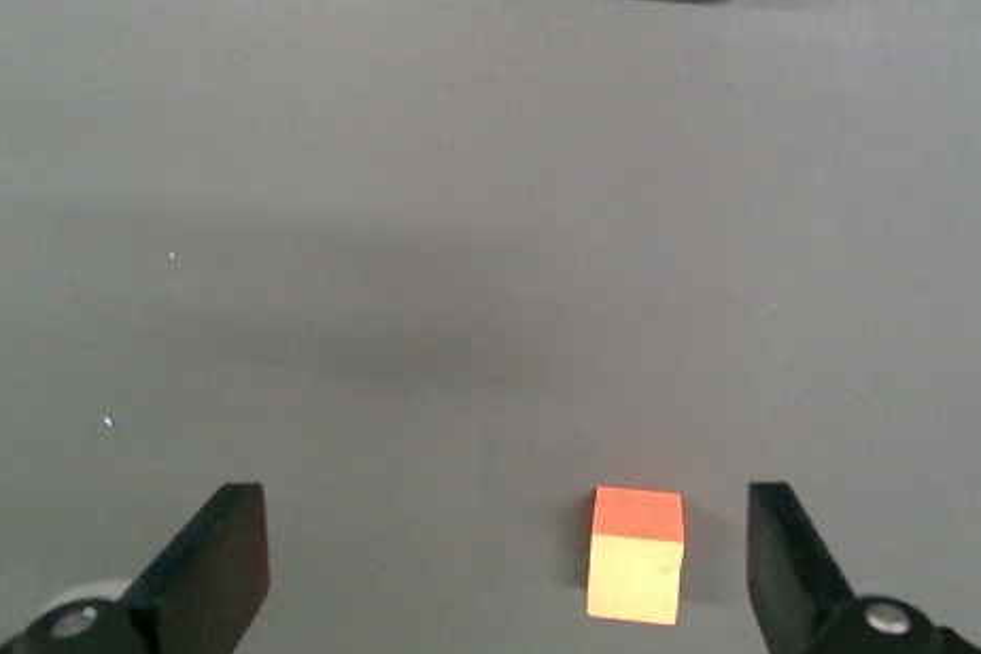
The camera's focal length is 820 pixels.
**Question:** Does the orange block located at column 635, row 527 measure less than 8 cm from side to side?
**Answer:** yes

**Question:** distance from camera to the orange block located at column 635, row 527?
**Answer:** approx. 55.1 cm

